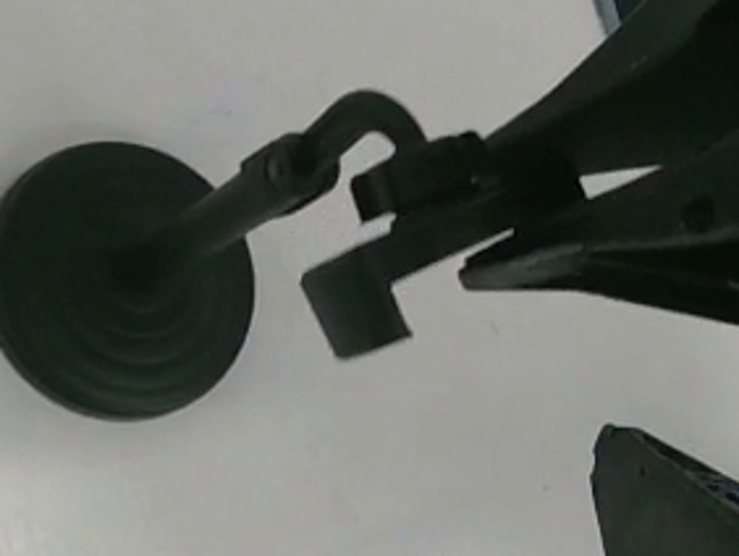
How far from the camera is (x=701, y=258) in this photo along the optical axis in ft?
0.80

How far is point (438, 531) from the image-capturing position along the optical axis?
475mm

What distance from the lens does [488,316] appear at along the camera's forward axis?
20.70 inches

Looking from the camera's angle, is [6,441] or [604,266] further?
[6,441]

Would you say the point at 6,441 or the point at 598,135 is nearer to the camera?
the point at 598,135

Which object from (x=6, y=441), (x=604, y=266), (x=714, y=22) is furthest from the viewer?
(x=6, y=441)

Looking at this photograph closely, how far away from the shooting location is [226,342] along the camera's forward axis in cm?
42.5

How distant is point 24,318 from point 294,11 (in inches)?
8.40

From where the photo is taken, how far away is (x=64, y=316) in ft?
1.25

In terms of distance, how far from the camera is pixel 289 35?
496 millimetres

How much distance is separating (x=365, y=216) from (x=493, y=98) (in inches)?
13.07

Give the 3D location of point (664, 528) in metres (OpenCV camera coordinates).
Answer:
(0.036, 0.030, 0.126)

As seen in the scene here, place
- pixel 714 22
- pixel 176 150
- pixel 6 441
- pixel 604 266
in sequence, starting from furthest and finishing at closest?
pixel 176 150
pixel 6 441
pixel 604 266
pixel 714 22

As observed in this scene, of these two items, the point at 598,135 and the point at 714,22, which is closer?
the point at 714,22

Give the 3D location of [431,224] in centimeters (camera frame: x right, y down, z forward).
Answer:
(1.3, -1.2, 23.4)

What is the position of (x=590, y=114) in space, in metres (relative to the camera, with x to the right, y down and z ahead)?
(0.051, -0.037, 0.243)

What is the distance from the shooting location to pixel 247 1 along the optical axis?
487 mm

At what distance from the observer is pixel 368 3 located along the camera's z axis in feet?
1.74

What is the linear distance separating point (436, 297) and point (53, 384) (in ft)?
0.67

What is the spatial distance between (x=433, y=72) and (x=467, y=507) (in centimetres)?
22.4

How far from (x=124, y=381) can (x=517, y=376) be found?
21.9 cm

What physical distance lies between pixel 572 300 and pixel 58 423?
0.965ft

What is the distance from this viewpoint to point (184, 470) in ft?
1.34
